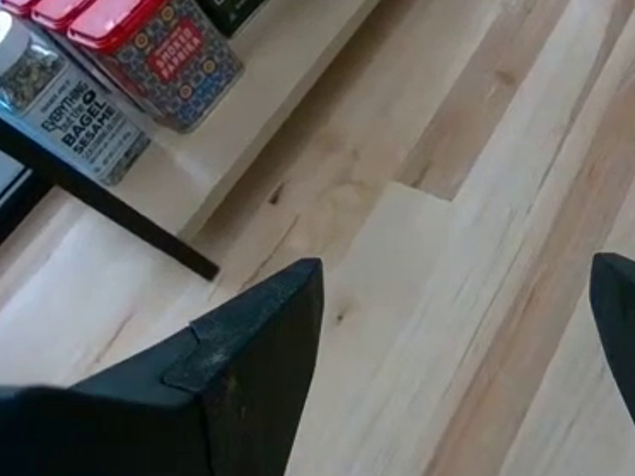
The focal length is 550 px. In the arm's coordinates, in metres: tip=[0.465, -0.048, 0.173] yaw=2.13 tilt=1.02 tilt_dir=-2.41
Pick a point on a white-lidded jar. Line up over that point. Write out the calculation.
White-lidded jar: at (14, 75)
Going straight down, the gripper lands at: (530, 455)
Error right in the image ≈ -0.233 m
Error up in the image ≈ 0.169 m
Image right, in the arm's axes = (cos(yaw), sin(yaw)) = (cos(2.13), sin(2.13)) = (-0.531, 0.848)
Image up, in the arm's axes = (-sin(yaw), cos(yaw)) = (-0.848, -0.531)
Move = error right × image right + error up × image up = -0.233 × (-0.531, 0.848) + 0.169 × (-0.848, -0.531) = (-0.020, -0.287) m
New position = tip + move = (0.465, -0.048) + (-0.020, -0.287) = (0.445, -0.335) m
Distance to move = √((-0.020)² + (-0.287)²) = 0.288 m
Lined up to begin with (within 0.02 m)? 0.288 ≥ 0.02, so no
